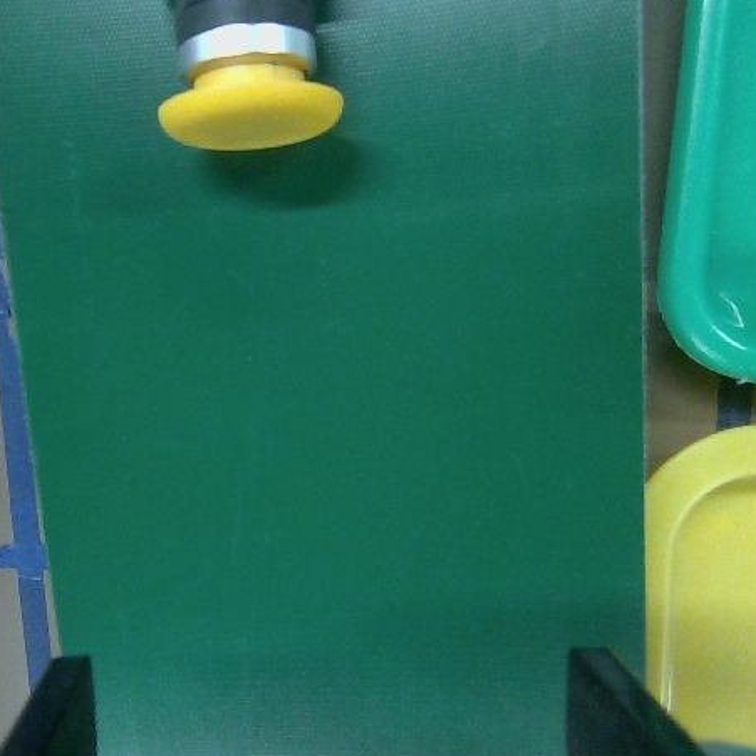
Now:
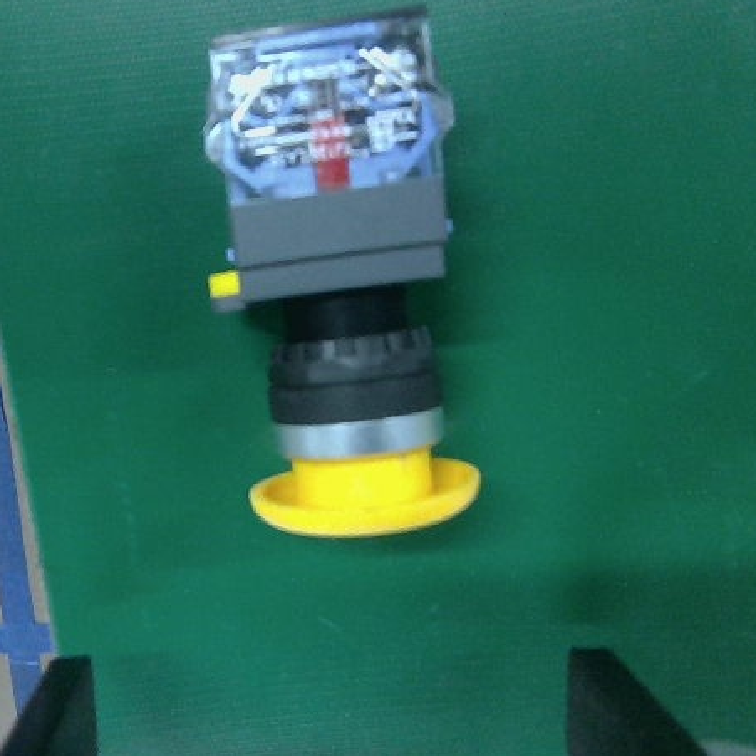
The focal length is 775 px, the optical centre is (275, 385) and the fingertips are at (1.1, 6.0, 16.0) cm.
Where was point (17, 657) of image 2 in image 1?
[24, 573]
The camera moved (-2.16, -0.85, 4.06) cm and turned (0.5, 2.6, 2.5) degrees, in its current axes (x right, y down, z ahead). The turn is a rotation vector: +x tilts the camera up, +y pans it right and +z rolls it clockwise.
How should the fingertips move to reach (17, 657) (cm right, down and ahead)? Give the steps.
Match in image 1: (24, 573)
Lens distortion: small
Without the rotation = (24, 573) rotated by (-0.5, -2.6, -2.5) degrees = (-7, 595)
Disparity in y = 595 - 657 = -62 px
Pixels from centre = 595 - 385 = 210 px
Depth = (focal length × move down - pixels from centre × move ahead) / disparity = (775 × (-0.85) - 210 × 4.06) / (-62) = (-658.75 - 852.6) / (-62) = -1511.35 / (-62) = 24.4 cm
Right of the camera = (x - centre x) × depth / focal length = (17 - 275) × 24.4 / 775 = -8.1 cm
Down from the camera = (y - centre y) × depth / focal length = (657 - 385) × 24.4 / 775 = 8.6 cm
Offset = (right, down, depth) - fingertips = (-8.1, 8.6, 24.4) - (1.1, 6.0, 16.0) = (-9.2, 2.6, 8.4) cm
Would the fingertips close on that exact spot? no
